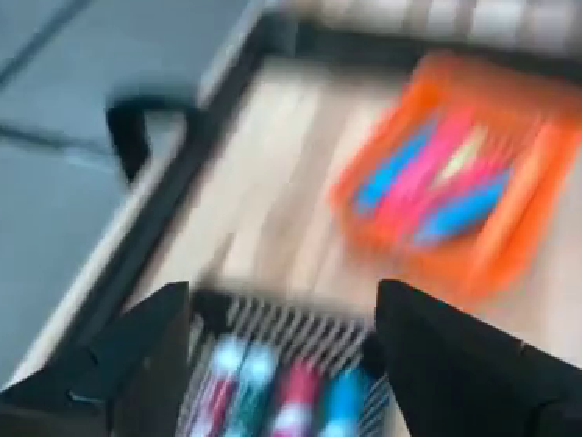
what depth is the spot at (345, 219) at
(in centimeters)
31.7cm
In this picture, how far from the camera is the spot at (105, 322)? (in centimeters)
30.4cm
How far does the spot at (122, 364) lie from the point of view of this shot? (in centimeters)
6.6cm
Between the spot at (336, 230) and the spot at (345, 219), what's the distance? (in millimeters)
42mm
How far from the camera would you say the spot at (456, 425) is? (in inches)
3.1in
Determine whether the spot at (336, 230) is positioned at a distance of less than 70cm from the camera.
Yes
